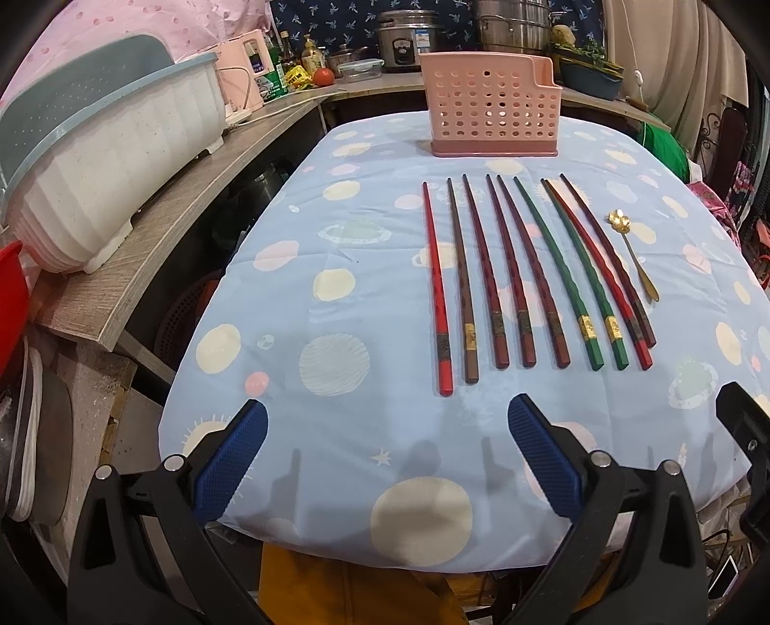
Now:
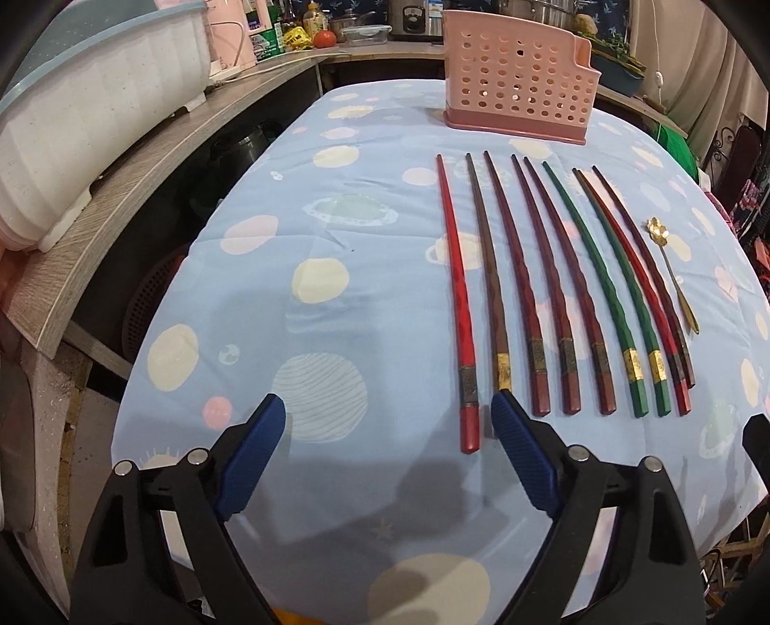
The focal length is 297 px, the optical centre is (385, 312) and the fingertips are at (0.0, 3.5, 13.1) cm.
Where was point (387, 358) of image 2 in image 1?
[383, 333]
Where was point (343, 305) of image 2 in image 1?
[350, 301]
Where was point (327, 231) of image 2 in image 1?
[337, 249]
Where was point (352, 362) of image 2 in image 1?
[358, 338]
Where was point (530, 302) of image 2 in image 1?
[492, 287]
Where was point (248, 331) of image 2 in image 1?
[279, 324]
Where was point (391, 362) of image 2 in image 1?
[387, 336]
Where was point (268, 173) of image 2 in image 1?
[287, 207]
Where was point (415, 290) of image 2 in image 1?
[405, 287]
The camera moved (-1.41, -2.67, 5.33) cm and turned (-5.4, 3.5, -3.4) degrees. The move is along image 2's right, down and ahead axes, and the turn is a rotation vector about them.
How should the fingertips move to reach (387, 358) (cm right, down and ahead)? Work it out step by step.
Same point in image 1: (383, 333)
Lens distortion: small
Without the rotation = (383, 333) rotated by (5.4, -3.5, 3.4) degrees = (364, 304)
Shift in y = 304 − 358 = -54 px
Pixels from centre = 304 − 312 = -8 px
Depth = (focal length × move down − pixels from centre × move ahead) ÷ shift = (297 × (-2.67) − (-8) × 5.33) ÷ (-54) = (-792.99 − (-42.64)) ÷ (-54) = -750.35 ÷ (-54) = 13.9 cm
Right of the camera = (x − centre x) × depth ÷ focal length = (387 − 385) × 13.9 ÷ 297 = 0.1 cm
Down from the camera = (y − centre y) × depth ÷ focal length = (358 − 312) × 13.9 ÷ 297 = 2.2 cm
Offset = (right, down, depth) − fingertips = (0.1, 2.2, 13.9) − (0.0, 3.5, 13.1) = (0.1, -1.3, 0.8) cm
Between the fingers? maybe
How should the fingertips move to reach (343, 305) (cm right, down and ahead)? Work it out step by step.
Same point in image 1: (350, 301)
Lens distortion: small
Without the rotation = (350, 301) rotated by (5.4, -3.5, 3.4) degrees = (333, 270)
Shift in y = 270 − 305 = -35 px
Pixels from centre = 270 − 312 = -42 px
Depth = (focal length × move down − pixels from centre × move ahead) ÷ shift = (297 × (-2.67) − (-42) × 5.33) ÷ (-35) = (-792.99 − (-223.86)) ÷ (-35) = -569.13 ÷ (-35) = 16.3 cm
Right of the camera = (x − centre x) × depth ÷ focal length = (343 − 385) × 16.3 ÷ 297 = -2.3 cm
Down from the camera = (y − centre y) × depth ÷ focal length = (305 − 312) × 16.3 ÷ 297 = -0.4 cm
Offset = (right, down, depth) − fingertips = (-2.3, -0.4, 16.3) − (0.0, 3.5, 13.1) = (-2.3, -3.9, 3.2) cm
Between the fingers? no
